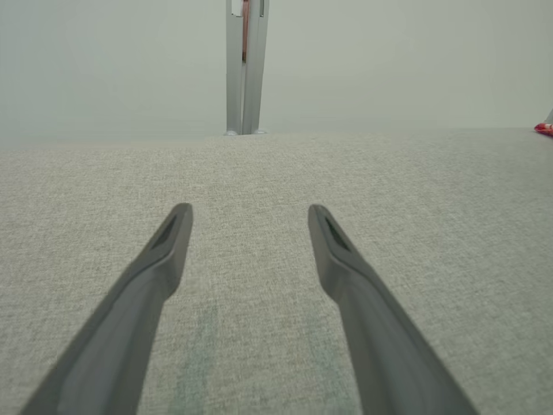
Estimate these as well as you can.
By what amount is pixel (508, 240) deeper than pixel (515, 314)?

4.7 cm farther.

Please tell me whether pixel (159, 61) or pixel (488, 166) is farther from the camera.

I think pixel (159, 61).

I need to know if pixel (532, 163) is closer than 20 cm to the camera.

No.

